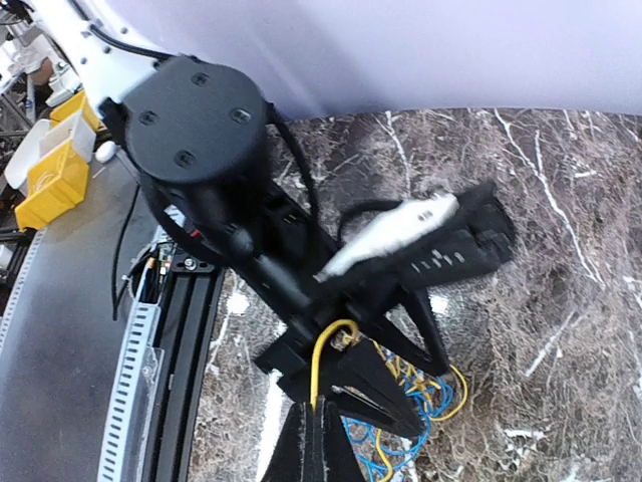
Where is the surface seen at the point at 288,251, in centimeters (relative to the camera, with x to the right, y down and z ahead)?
(-1.2, 0.5, 18.4)

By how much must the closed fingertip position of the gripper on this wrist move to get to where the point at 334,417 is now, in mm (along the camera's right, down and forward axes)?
(5, -7, -13)

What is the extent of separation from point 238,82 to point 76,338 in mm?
449

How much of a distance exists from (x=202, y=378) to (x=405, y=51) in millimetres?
495

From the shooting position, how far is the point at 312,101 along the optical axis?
1.736ft

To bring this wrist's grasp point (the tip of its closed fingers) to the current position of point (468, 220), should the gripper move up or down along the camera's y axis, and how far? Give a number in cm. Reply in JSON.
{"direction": "up", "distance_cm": 6.0}

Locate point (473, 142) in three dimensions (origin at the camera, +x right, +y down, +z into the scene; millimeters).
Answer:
(213, -131, 405)

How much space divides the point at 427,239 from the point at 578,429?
272mm

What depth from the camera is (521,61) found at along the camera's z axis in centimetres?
40.0

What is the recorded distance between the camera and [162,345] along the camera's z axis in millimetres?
362

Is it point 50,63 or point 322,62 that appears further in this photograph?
point 50,63

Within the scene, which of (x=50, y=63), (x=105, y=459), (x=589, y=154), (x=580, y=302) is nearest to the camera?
(x=580, y=302)

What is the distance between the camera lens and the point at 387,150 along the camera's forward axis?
0.432 m

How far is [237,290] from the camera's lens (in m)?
0.377

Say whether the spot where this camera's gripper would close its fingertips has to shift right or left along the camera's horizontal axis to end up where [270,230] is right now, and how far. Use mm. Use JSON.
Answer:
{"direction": "left", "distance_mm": 23}

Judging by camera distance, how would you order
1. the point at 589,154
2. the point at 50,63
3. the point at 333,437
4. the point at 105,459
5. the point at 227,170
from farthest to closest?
the point at 50,63 → the point at 589,154 → the point at 105,459 → the point at 227,170 → the point at 333,437

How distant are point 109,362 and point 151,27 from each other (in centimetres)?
48.6

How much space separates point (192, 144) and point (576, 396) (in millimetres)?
357

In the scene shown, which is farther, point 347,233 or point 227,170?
point 347,233

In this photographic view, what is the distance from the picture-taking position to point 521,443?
226mm

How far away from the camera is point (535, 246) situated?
1.032 ft

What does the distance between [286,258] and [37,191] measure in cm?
59.1

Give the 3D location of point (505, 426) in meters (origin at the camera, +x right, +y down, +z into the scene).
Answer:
(0.170, 0.162, 0.239)

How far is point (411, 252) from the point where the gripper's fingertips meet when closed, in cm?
7.5

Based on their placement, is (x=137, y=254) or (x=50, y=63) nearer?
(x=137, y=254)

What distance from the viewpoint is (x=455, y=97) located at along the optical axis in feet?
1.569

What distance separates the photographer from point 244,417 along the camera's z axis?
0.302m
